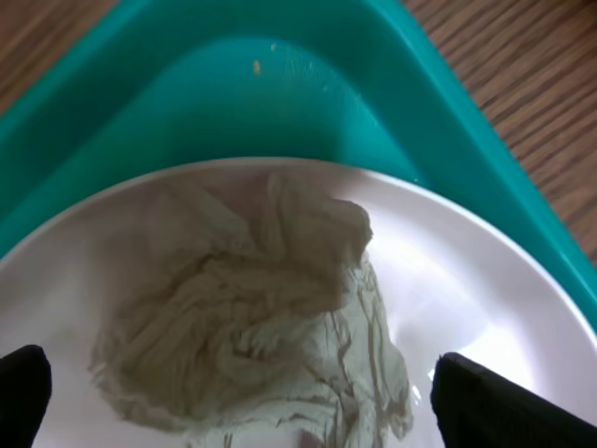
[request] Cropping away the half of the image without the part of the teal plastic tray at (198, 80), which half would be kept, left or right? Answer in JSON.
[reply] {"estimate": "left"}
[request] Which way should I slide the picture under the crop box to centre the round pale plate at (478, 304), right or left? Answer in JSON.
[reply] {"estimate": "left"}
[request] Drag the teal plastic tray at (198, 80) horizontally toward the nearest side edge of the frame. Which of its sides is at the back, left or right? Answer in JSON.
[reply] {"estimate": "right"}
